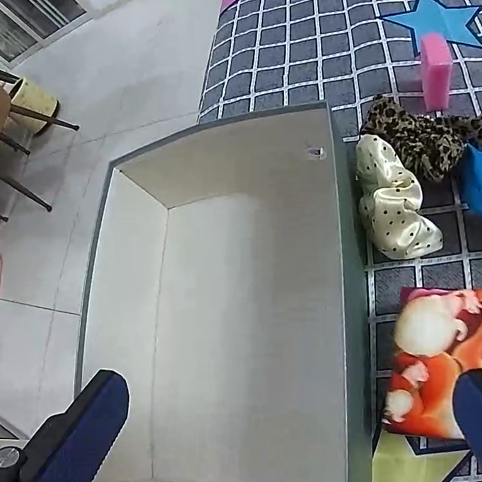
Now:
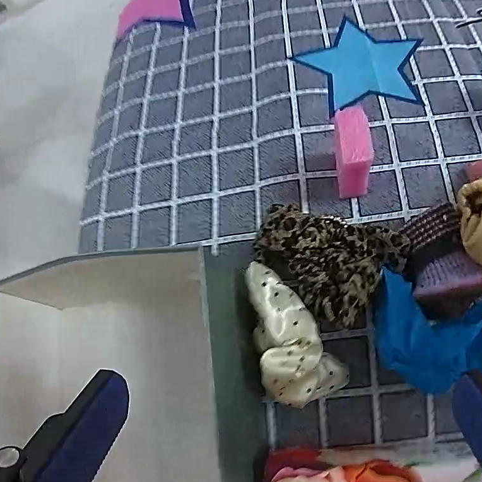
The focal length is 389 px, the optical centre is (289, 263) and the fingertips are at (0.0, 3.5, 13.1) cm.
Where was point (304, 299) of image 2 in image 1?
[405, 163]
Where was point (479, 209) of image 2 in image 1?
out of view
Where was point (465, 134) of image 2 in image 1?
out of view
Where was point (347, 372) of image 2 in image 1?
[441, 237]
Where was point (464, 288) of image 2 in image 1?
out of view
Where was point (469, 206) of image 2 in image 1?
out of view
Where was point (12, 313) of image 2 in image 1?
[127, 197]
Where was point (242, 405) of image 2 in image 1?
[353, 263]
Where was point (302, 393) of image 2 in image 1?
[405, 237]
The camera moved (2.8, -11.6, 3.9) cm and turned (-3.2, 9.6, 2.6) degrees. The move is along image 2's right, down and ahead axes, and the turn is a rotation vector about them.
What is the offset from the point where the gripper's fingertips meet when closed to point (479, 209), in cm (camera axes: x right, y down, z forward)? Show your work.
In image 1: out of view, so can't triangulate
Depth ≈ 21.7 cm
Right of the camera ≈ 11.7 cm
Down from the camera ≈ -3.4 cm
Offset = (right, down, depth) − fingertips = (11.7, -3.4, 21.7) − (0.0, 3.5, 13.1) = (11.7, -6.9, 8.6) cm
Between the fingers? no
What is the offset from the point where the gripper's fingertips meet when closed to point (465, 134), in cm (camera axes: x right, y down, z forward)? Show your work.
In image 1: out of view, so can't triangulate
Depth ≈ 29.1 cm
Right of the camera ≈ 14.9 cm
Down from the camera ≈ -10.9 cm
Offset = (right, down, depth) − fingertips = (14.9, -10.9, 29.1) − (0.0, 3.5, 13.1) = (14.9, -14.4, 16.0) cm
Between the fingers? no
